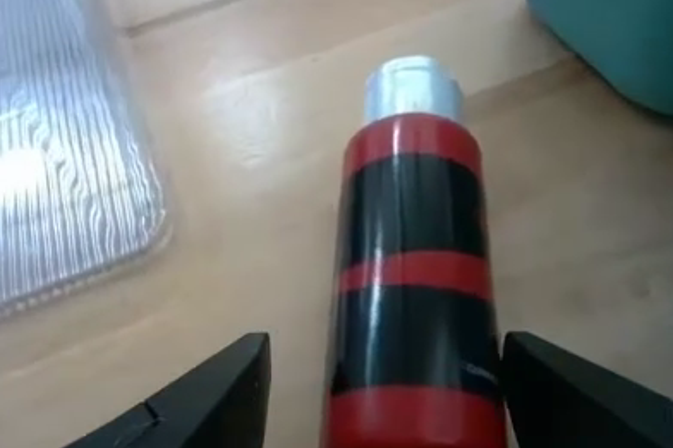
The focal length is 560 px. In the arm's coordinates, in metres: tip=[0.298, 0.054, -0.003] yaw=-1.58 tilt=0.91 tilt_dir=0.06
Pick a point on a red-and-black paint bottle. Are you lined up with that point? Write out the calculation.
Red-and-black paint bottle: pixel (412, 294)
Where the gripper would land if it went straight down: (389, 352)
Offset right in the image ≈ 0.004 m
Offset up in the image ≈ 0.005 m
Image right, in the arm's axes = (cos(yaw), sin(yaw)) = (cos(-1.58), sin(-1.58)) = (-0.009, -1.000)
Image up, in the arm's axes = (-sin(yaw), cos(yaw)) = (1.000, -0.009)
Move = offset right × image right + offset up × image up = 0.004 × (-0.009, -1.000) + 0.005 × (1.000, -0.009) = (0.005, -0.004) m
Goal = tip + move = (0.298, 0.054) + (0.005, -0.004) = (0.303, 0.050) m
Length of the move = √(0.005² + (-0.004)²) = 0.006 m
Lined up (within 0.02 m)? 0.006 < 0.02, so yes
